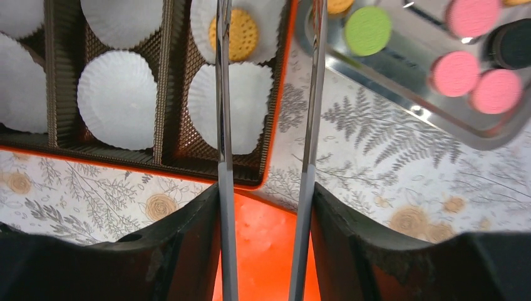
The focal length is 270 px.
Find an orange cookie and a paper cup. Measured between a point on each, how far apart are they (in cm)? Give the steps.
Orange cookie: at (244, 28), depth ≈ 26.0 cm
Paper cup: at (116, 87), depth ≈ 28.2 cm
Offset across the image ≈ 14.6 cm
Depth offset = 28.2 - 26.0 = 2.2 cm
Total distance = √(offset across the image² + depth offset²) = √(14.6² + 2.2²) = 14.8 cm
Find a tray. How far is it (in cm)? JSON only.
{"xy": [391, 71], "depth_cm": 27.8}
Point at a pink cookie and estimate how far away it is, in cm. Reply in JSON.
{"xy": [496, 93], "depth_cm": 27.0}
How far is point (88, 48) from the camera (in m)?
0.27
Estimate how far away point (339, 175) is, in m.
0.30
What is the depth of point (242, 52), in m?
0.27
